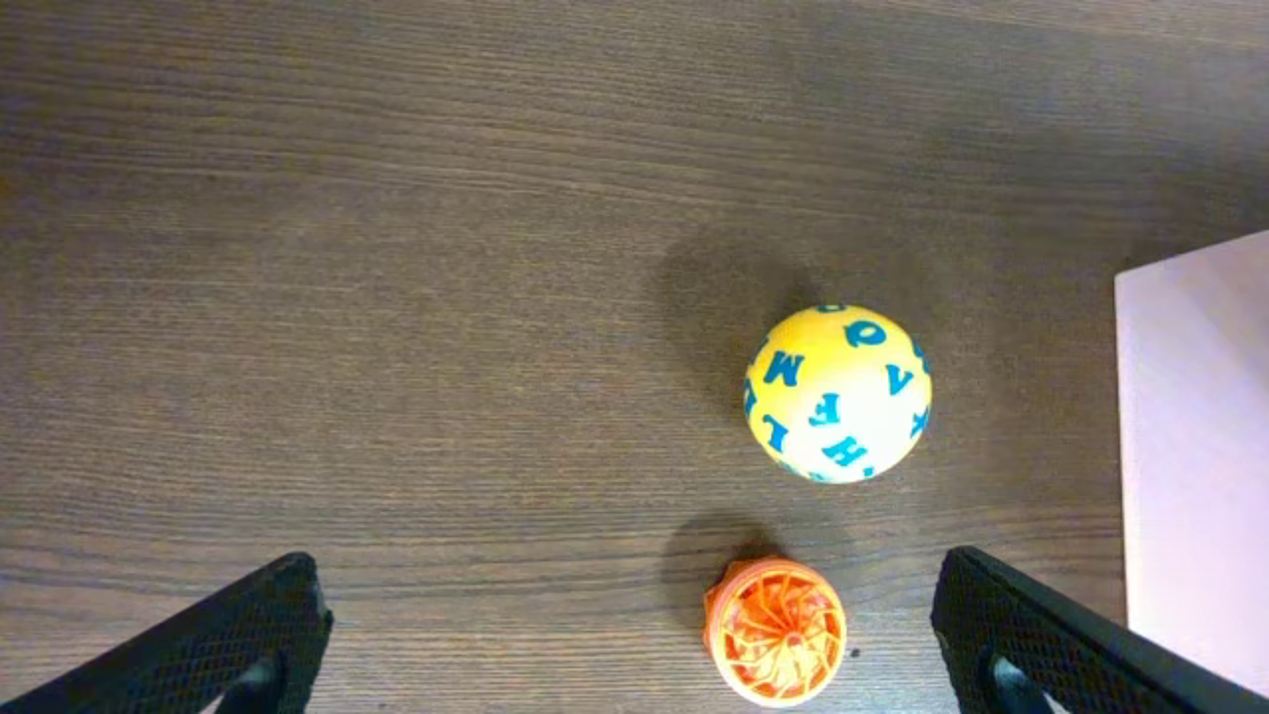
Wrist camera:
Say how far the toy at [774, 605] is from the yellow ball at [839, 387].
Straight line: 8.8 cm.

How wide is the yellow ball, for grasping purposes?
The yellow ball: about 6.3 cm.

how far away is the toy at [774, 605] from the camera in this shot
The camera is 23.8 cm from the toy at [774, 605].

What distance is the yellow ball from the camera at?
Roughly 21.1 cm from the viewpoint.

